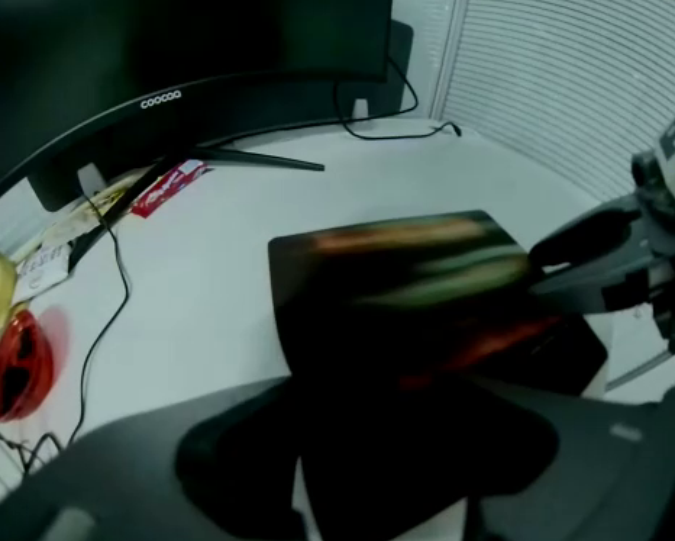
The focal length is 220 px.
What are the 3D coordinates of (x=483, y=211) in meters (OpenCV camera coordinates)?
(0.172, -0.072, 0.222)

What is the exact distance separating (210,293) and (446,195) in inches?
10.60

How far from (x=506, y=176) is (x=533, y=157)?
0.298m

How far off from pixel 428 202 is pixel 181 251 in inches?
9.85

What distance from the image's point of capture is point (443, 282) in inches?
5.97

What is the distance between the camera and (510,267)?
0.533 ft

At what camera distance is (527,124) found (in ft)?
1.289

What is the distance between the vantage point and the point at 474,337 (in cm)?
12.3

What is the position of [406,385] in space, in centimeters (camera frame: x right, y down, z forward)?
(3.6, 6.3, 10.7)

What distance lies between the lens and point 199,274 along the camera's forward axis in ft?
0.499

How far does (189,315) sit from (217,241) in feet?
0.231

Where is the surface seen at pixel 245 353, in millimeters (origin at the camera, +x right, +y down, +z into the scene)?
(-54, 47, 119)

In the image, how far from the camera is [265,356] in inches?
4.67

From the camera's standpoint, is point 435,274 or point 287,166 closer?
point 435,274

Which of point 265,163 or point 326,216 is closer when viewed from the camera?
point 326,216

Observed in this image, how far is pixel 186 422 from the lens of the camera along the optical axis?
0.296 feet

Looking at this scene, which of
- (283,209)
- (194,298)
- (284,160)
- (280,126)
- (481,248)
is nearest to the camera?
(194,298)

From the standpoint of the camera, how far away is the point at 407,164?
296 millimetres

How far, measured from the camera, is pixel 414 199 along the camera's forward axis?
232mm

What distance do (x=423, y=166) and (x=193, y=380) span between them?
363mm

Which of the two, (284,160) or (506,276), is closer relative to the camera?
(506,276)

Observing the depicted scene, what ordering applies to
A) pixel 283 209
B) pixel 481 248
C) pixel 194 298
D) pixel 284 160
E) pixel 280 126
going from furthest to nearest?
pixel 280 126 > pixel 284 160 > pixel 283 209 > pixel 481 248 > pixel 194 298

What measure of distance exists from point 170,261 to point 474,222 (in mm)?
289
